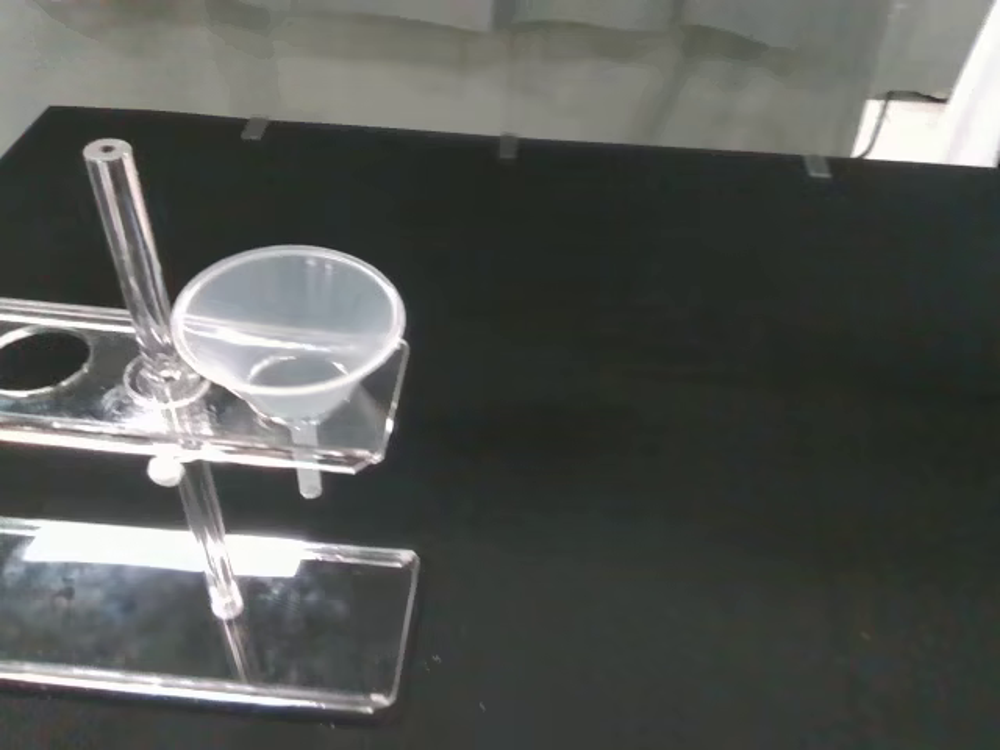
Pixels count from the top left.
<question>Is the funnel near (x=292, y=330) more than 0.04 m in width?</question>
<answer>Yes.</answer>
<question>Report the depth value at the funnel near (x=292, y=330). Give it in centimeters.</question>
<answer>41.3 cm.</answer>
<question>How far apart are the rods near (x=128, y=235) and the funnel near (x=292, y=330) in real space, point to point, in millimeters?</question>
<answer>76 mm.</answer>
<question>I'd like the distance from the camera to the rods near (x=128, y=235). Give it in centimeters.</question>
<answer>37.1 cm.</answer>
